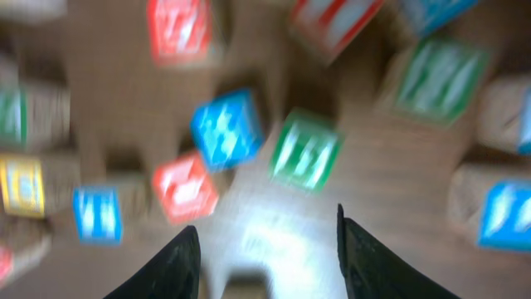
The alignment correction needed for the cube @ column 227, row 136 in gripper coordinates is 1.8 centimetres to the left and 2.0 centimetres up.
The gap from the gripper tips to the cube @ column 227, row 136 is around 6.0 centimetres.
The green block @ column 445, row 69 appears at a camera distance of 11.5 centimetres.
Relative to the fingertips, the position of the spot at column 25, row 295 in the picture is lower.
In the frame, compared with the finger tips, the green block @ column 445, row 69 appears higher.
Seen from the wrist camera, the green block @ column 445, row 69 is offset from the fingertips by 7.8 centimetres to the right.
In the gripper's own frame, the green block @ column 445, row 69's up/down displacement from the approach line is 5.4 centimetres up.
